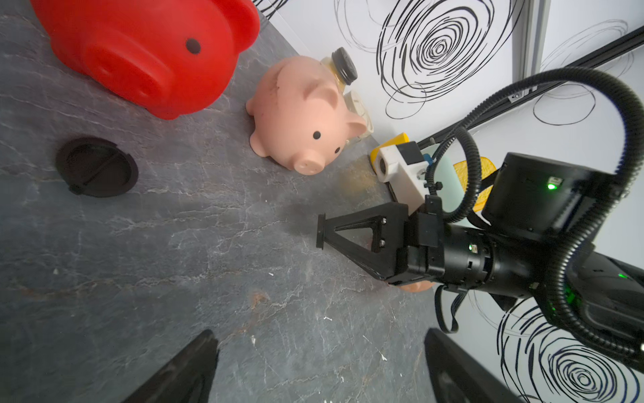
Width-wise, the pale pink piggy bank @ (305,122) comes in at 4.3 in.
The estimated depth of the pale pink piggy bank @ (305,122) from the camera is 8.2 in.
